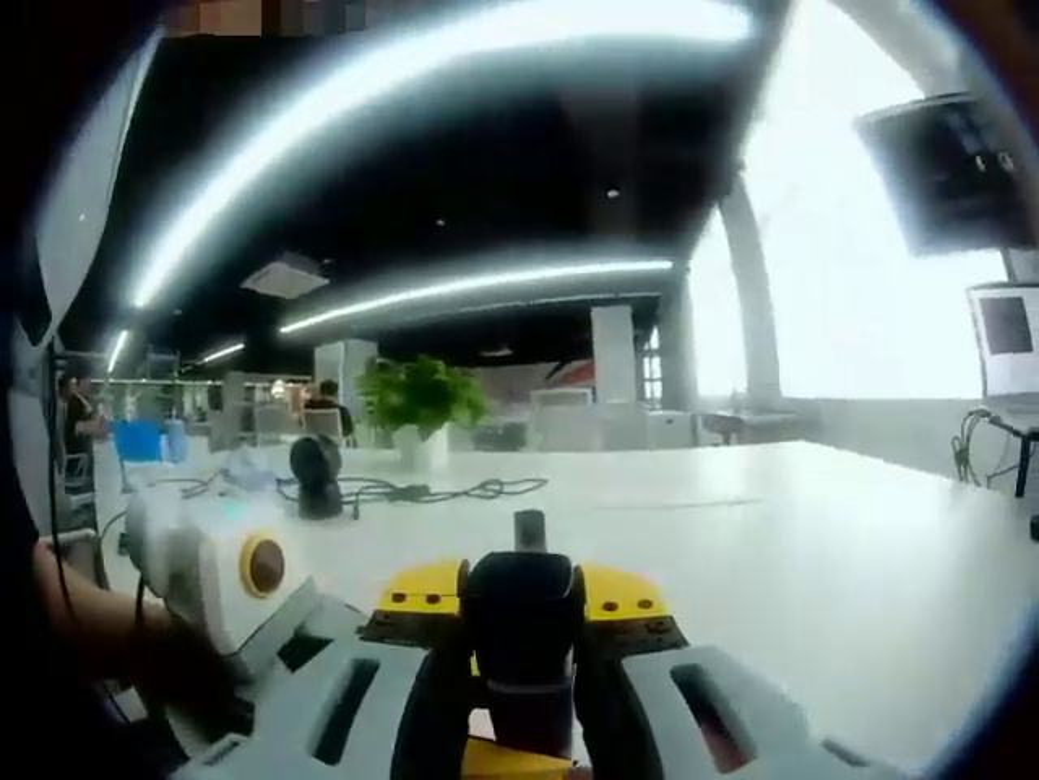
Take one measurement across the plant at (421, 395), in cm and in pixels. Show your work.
True size ≈ 22.1 cm
Opposite edges: (419, 356), (425, 439)
Size in pixels = sqrt((425 - 419)^2 + (439 - 356)^2) = 83 px
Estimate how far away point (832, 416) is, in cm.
123.9
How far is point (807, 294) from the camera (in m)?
1.39
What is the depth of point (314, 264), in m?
3.02
